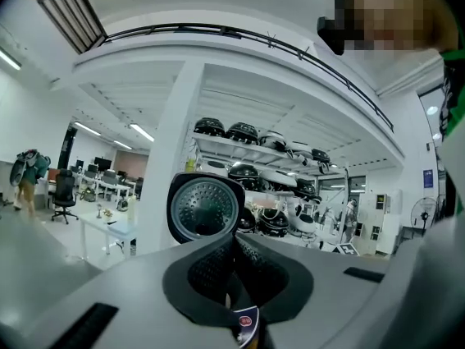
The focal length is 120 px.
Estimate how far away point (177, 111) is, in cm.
94.0
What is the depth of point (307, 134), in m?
2.56
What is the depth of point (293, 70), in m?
1.18
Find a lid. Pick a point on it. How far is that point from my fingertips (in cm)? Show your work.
Where the fingertips would meet: at (240, 232), depth ≈ 11.0 cm
Lid: at (205, 207), depth ≈ 42.1 cm
Forward = object depth - fingertip depth = 42.1 - 11.0 = 31.1 cm
Right of the fingertips ≈ -9.9 cm
Down from the fingertips ≈ 5.9 cm
Straight-line distance = √(forward² + right² + down²) = √(31.1² + (-9.9)² + 5.9²) = 33.2 cm
